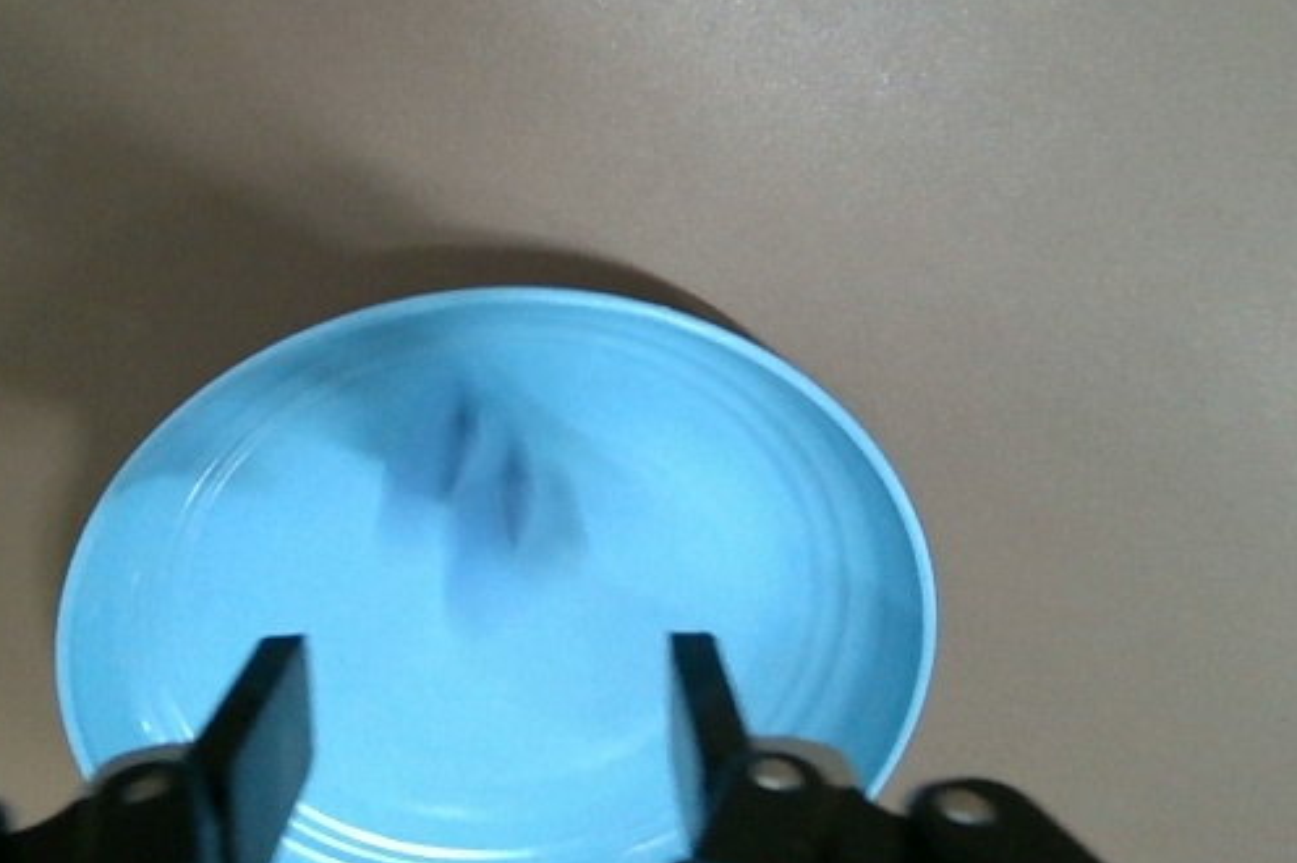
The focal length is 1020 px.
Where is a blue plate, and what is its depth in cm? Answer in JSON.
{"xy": [482, 492], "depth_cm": 22.6}
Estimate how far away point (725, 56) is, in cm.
20.1
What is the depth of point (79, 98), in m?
0.194
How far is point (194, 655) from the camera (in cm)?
23.6
